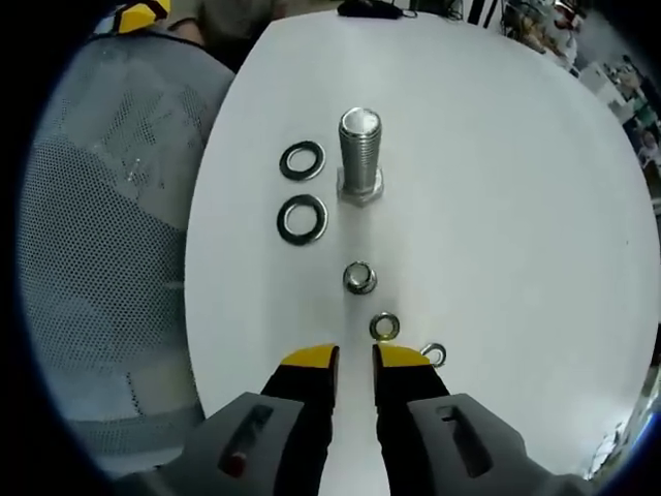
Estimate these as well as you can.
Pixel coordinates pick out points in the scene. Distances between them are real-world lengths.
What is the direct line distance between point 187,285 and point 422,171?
Just about 21.2 centimetres.
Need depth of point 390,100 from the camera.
16.5 centimetres or so.
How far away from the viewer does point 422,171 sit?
Close to 15.0 centimetres.
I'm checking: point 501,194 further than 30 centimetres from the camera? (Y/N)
N.
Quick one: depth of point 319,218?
14.7 centimetres, roughly.
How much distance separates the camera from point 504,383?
Maybe 11.5 centimetres.
